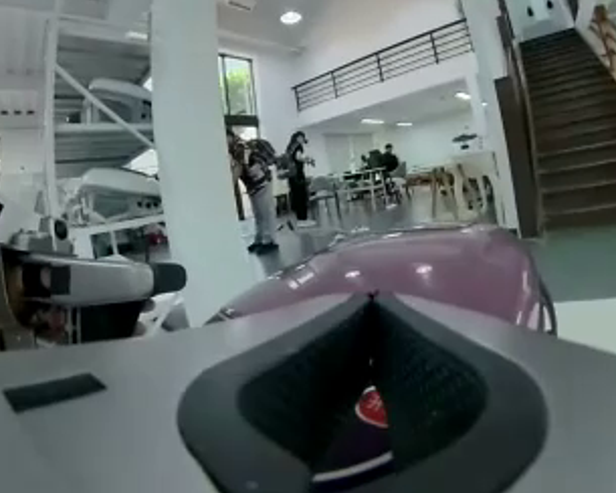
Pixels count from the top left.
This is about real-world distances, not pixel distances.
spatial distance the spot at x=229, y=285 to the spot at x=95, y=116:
97.3 cm
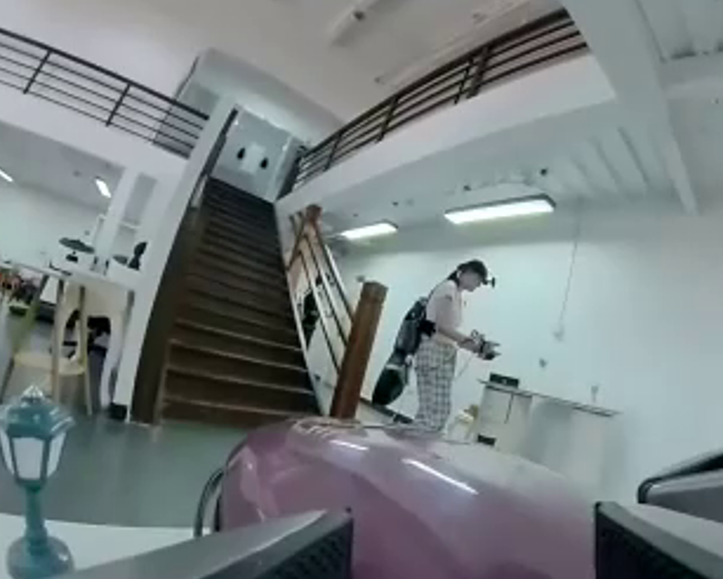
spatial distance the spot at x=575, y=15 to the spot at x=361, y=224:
400.0 cm
